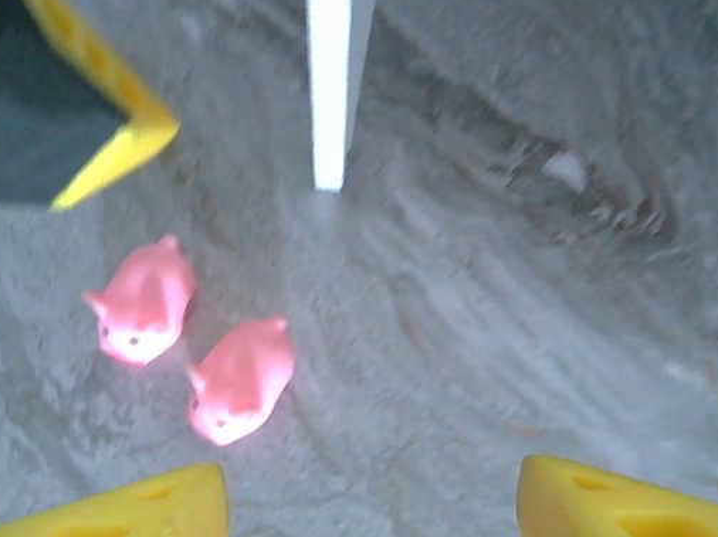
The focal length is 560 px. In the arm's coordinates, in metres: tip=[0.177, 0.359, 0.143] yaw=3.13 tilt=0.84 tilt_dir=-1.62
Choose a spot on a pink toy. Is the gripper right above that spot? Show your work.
Pink toy: at (142, 305)
Where the gripper would land: (359, 501)
Gap right in the picture ≈ -0.080 m
Gap up in the picture ≈ 0.067 m
Picture right, in the arm's axes = (cos(yaw), sin(yaw)) = (cos(3.13), sin(3.13)) = (-1.000, 0.012)
Picture up, in the arm's axes = (-sin(yaw), cos(yaw)) = (-0.012, -1.000)
Move = gap right × picture right + gap up × picture up = -0.080 × (-1.000, 0.012) + 0.067 × (-0.012, -1.000) = (0.079, -0.068) m
Target = tip + move = (0.177, 0.359) + (0.079, -0.068) = (0.256, 0.291) m
Length of the move = √(0.079² + (-0.068)²) = 0.104 m
Lined up (within 0.02 m)? 0.104 ≥ 0.02, so no
